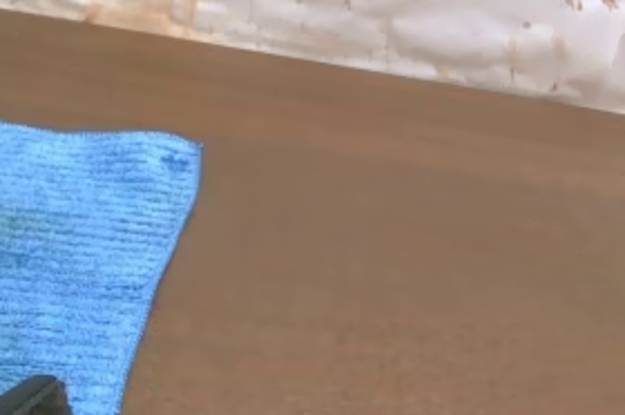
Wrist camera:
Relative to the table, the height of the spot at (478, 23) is 56 mm.
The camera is 248 mm above the table.
